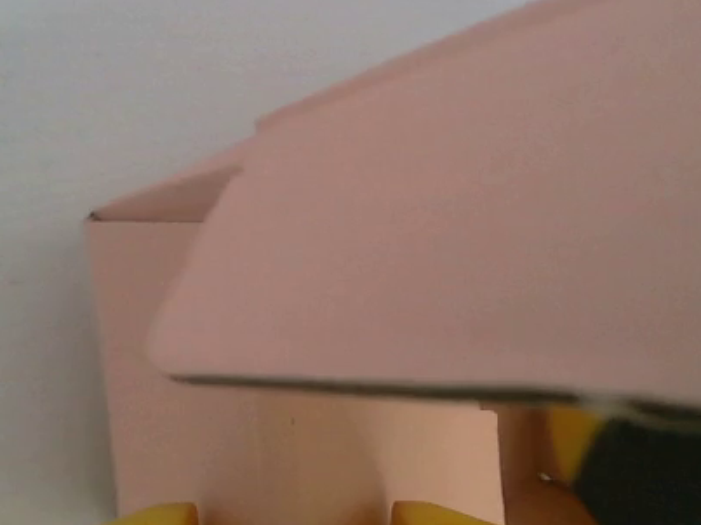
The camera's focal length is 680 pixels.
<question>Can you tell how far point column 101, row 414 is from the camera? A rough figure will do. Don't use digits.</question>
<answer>one hundred sixteen millimetres</answer>
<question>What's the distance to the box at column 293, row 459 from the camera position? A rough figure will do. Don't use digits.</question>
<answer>eighty-six millimetres</answer>
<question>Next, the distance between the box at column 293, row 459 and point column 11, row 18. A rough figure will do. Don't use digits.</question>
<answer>eighty-seven millimetres</answer>
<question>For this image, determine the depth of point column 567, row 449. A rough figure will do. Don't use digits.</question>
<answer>two hundred seventeen millimetres</answer>
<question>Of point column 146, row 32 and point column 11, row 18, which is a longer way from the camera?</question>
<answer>point column 146, row 32</answer>
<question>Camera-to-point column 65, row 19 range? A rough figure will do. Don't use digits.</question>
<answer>one hundred eighteen millimetres</answer>
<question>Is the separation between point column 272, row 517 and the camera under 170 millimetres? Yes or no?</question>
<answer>yes</answer>
